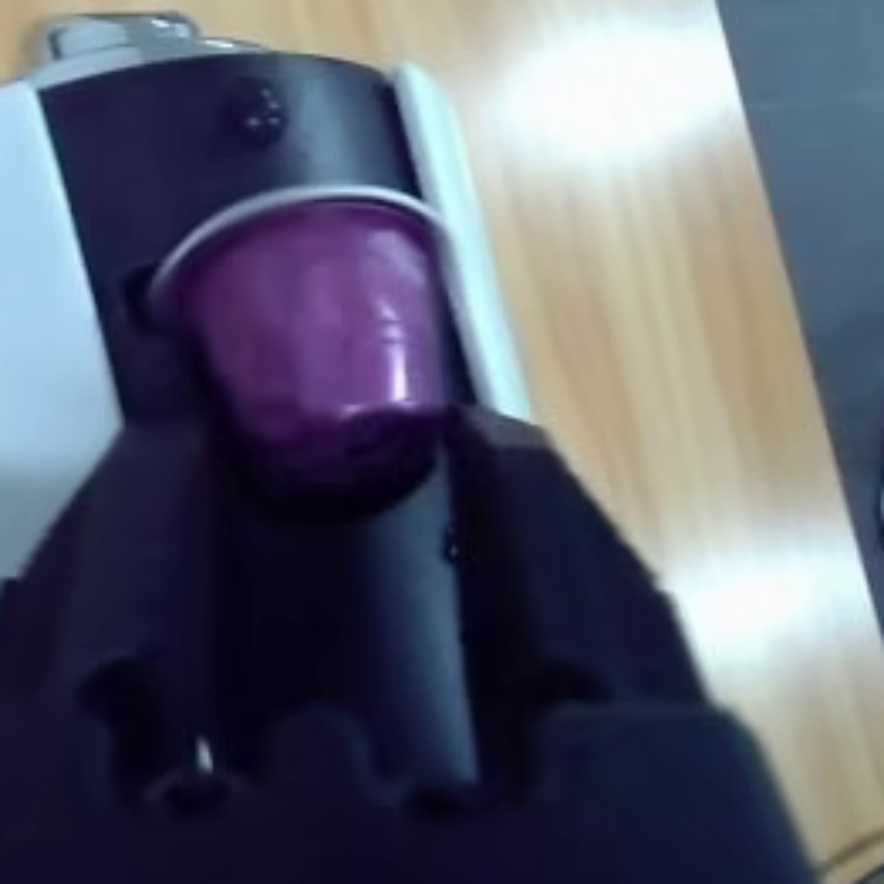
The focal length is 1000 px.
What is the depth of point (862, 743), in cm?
46.2
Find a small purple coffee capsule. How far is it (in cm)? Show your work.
Location: (322, 315)
Opposite edges: (202, 349), (441, 339)
Apparent span = √((441 - 202)² + (349 - 339)²) = 239 px
Actual span ≈ 2.9 cm
Distance from the camera = focal length · actual span / apparent span = 1000 · 2.9 / 239 = 12.1 cm
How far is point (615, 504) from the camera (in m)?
0.418
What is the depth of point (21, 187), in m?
0.117
